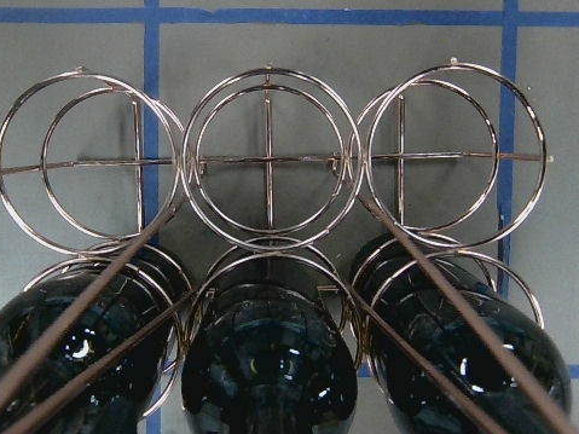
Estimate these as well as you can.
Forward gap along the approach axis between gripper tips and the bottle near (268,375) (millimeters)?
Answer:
40 mm
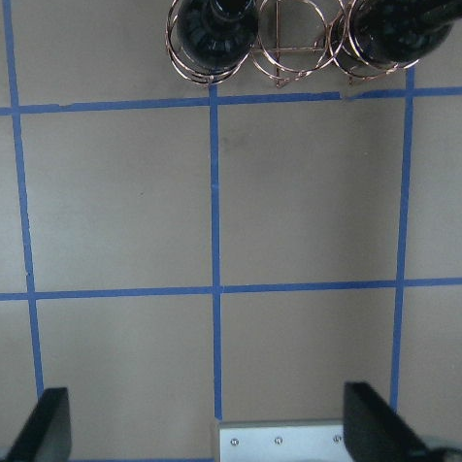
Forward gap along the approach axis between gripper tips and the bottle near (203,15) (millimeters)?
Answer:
223 mm
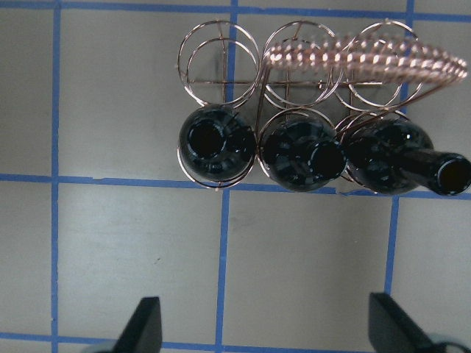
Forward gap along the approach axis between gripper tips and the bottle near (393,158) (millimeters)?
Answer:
143 mm
